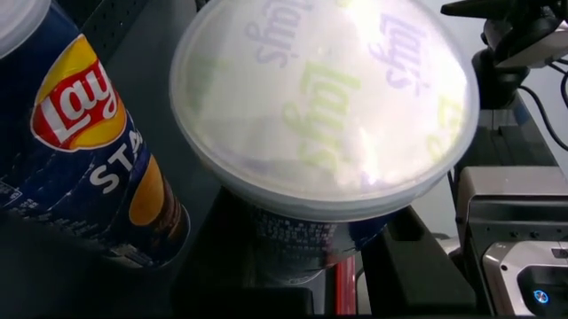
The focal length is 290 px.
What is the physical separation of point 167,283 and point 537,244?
47.5 cm

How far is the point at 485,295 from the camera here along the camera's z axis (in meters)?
0.386

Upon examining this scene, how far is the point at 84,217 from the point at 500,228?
508 mm

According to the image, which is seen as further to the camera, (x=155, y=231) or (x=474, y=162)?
(x=474, y=162)

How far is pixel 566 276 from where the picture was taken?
0.375 m

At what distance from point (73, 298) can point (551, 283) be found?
546 millimetres

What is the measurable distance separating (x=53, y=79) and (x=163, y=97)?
26.1 centimetres

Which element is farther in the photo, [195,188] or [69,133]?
[195,188]

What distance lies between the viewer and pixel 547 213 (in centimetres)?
41.5

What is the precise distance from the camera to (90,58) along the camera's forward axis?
0.116 metres

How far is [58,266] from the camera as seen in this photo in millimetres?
244

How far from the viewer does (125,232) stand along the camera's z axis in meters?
0.177

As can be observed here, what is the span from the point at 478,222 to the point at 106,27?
60.9cm

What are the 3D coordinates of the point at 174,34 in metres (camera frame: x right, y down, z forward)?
(-0.162, -0.193, 0.427)

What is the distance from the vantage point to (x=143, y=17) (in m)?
0.452

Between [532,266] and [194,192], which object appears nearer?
[194,192]

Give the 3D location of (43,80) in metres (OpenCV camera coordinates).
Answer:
(-0.084, -0.029, 0.100)

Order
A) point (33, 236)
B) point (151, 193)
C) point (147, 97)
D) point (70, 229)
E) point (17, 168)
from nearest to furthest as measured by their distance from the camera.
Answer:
point (17, 168) < point (70, 229) < point (151, 193) < point (33, 236) < point (147, 97)

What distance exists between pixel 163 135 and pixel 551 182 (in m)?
0.551

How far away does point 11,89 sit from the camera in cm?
9.2

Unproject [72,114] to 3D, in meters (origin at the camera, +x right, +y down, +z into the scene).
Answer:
(-0.087, -0.020, 0.118)

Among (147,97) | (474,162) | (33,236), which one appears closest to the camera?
(33,236)

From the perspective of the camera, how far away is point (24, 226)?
0.848 ft
